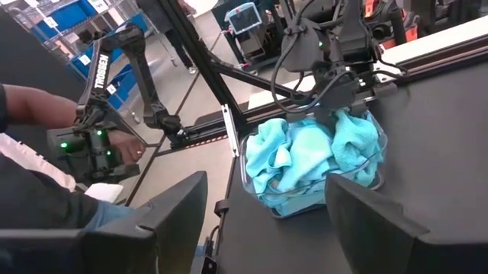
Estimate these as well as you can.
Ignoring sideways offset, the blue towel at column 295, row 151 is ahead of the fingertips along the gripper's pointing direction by 11.1 inches.
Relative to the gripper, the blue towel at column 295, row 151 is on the right.
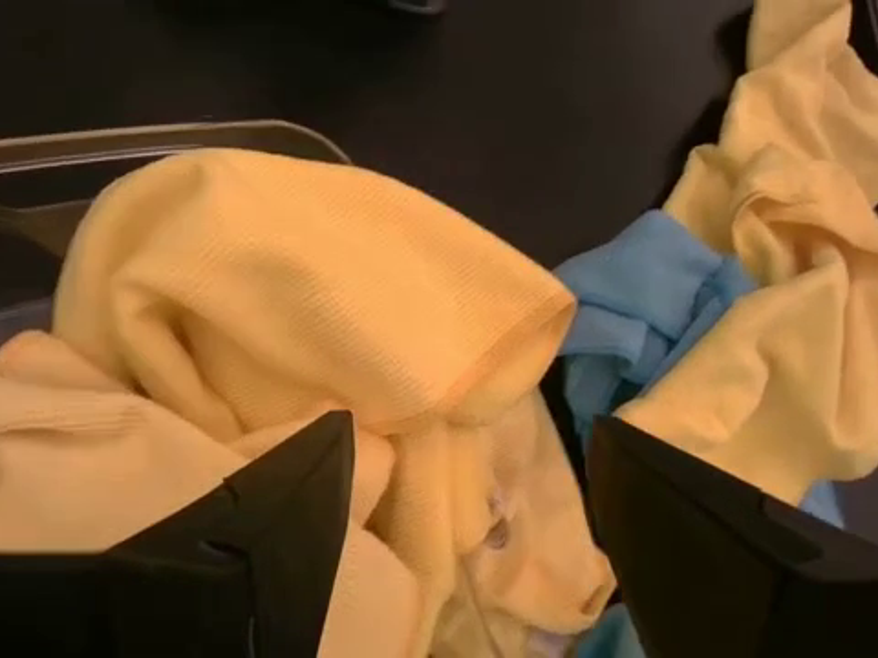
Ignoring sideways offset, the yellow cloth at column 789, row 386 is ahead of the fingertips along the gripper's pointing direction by 8.1 inches.
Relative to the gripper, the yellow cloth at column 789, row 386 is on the right.
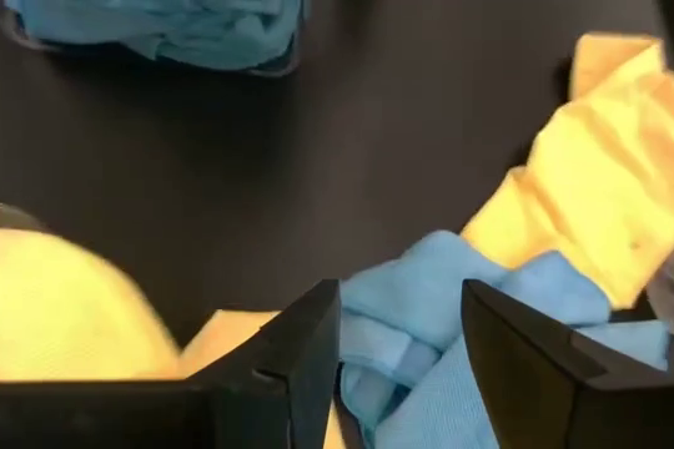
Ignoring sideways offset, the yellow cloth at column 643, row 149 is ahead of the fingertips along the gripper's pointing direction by 11.1 inches.
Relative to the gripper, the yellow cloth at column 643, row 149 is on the right.
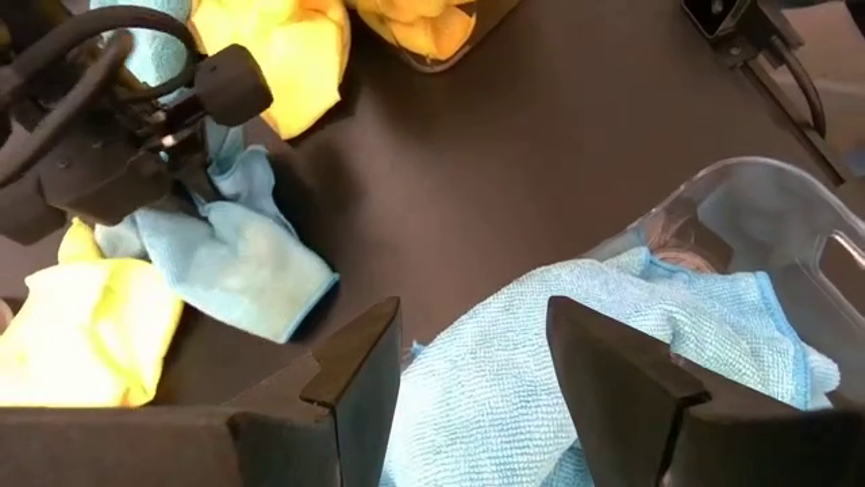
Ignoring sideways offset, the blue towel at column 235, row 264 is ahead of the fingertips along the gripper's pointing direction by 7.1 inches.
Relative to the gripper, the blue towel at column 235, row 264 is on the left.
